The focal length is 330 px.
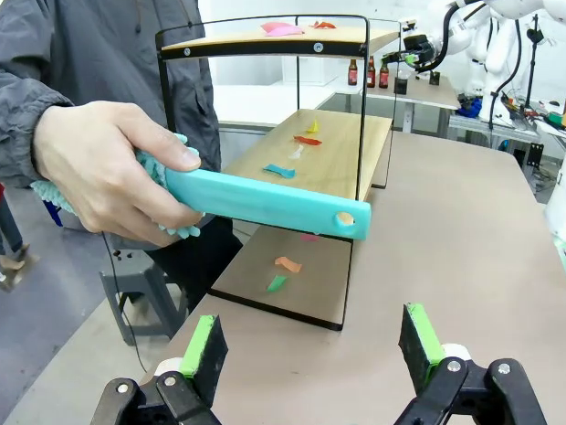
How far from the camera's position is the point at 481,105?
1764 mm

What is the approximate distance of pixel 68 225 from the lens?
214.8 cm

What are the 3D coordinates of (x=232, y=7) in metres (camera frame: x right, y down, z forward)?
(-0.361, -1.436, 2.008)

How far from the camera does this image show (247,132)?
3.930 feet

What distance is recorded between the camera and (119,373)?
1197mm

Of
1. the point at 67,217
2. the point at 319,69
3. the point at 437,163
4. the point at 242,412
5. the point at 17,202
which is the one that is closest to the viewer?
the point at 242,412

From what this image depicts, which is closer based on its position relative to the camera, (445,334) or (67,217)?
(445,334)

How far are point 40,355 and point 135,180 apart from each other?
1.698 metres

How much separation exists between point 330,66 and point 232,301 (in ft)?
6.472

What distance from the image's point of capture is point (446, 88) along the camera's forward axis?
2128 millimetres

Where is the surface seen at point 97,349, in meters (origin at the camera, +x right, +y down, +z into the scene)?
(-0.874, 0.635, 1.292)

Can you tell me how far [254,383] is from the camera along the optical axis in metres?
0.355

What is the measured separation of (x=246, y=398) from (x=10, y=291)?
6.948 feet

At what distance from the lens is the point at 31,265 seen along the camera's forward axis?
5.774 feet

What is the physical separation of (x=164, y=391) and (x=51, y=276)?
84.68 inches

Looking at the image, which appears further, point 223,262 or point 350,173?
point 223,262

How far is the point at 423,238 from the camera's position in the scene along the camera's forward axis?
56.4 centimetres

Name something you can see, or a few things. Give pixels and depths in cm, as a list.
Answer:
- duster handle (267, 202): 18.7 cm
- shelf (309, 154): 48.8 cm
